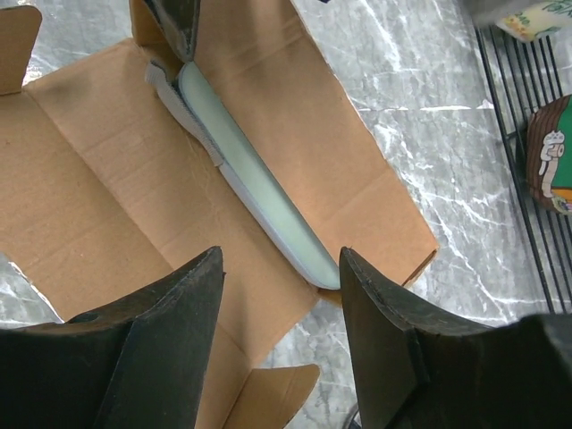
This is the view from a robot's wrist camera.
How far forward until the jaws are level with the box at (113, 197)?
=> 7 cm
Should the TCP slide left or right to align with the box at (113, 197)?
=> Left
